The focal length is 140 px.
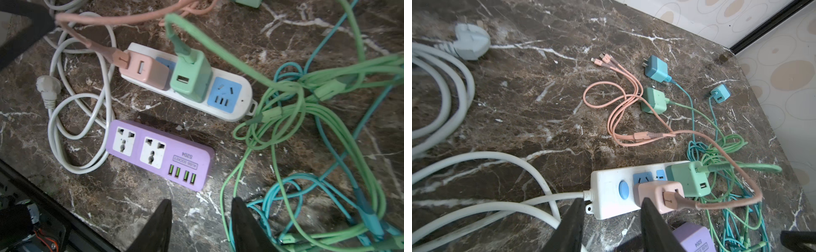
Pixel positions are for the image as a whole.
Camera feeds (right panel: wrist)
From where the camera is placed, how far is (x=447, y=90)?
0.524 feet

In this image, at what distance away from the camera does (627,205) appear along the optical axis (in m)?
0.178

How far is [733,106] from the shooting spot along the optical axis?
1.487ft

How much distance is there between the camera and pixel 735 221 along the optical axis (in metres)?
0.290

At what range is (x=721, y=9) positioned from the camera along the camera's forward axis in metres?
0.497

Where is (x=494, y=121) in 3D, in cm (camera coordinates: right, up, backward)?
(-14.5, 0.5, -17.3)

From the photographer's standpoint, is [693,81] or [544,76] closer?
[544,76]

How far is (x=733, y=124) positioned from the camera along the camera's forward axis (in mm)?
416

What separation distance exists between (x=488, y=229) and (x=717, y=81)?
615 mm

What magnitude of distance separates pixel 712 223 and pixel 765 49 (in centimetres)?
72.9

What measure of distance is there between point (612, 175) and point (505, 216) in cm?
12.2

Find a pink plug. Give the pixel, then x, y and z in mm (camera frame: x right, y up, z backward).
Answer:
(658, 194), at (49, -68, -149)

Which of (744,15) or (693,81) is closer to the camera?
(693,81)

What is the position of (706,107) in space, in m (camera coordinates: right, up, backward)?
(0.258, 0.047, -0.384)

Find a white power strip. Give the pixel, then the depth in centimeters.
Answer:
[608, 181], 17.7 centimeters

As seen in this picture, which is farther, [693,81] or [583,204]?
[693,81]

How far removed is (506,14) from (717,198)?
1.628 feet

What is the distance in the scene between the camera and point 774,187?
394mm

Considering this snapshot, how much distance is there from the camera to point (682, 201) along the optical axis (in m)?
0.126
